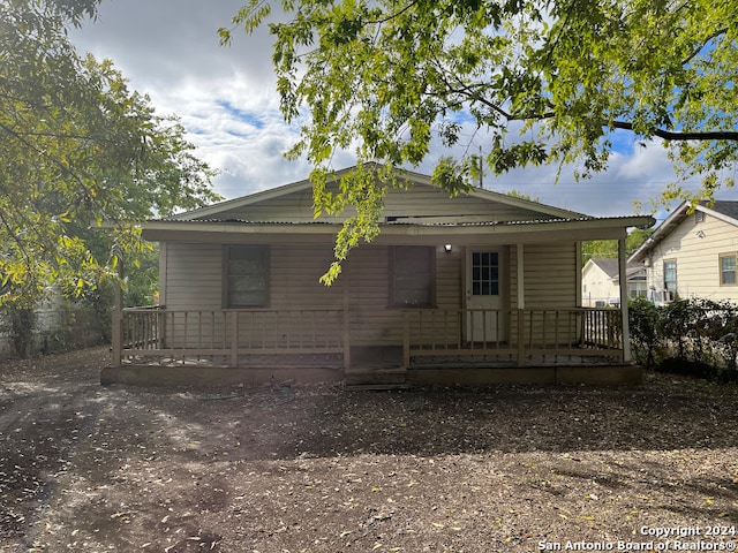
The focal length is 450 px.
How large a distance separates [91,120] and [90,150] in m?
0.31

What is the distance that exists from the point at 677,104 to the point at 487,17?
148 inches

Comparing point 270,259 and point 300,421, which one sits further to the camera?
point 270,259

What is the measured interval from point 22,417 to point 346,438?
4.35m

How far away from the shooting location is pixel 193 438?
204 inches

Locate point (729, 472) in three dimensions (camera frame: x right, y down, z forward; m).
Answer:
(3.27, 1.78, 4.10)

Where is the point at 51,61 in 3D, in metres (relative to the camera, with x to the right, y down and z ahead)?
(-2.92, -1.98, 4.15)

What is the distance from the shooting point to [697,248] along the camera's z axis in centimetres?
1627

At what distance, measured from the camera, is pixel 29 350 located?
10984 mm

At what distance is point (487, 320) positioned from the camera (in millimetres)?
9461

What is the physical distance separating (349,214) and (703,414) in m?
6.79

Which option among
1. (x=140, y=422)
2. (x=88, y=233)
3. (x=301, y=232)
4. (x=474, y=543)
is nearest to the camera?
(x=474, y=543)

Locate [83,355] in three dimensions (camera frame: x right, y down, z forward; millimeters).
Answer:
(-7123, 1971, 11281)

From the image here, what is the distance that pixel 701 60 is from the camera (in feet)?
24.0

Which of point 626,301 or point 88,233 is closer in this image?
point 626,301

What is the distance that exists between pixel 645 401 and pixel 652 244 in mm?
15183

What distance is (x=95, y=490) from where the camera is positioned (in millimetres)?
3832

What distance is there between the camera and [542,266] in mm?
9461

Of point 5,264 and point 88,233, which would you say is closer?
point 5,264

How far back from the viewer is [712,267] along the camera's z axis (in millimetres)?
15469

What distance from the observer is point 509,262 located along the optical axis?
9.38 meters

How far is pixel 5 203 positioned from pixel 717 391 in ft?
33.4

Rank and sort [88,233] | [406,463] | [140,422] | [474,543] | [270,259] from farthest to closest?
1. [88,233]
2. [270,259]
3. [140,422]
4. [406,463]
5. [474,543]
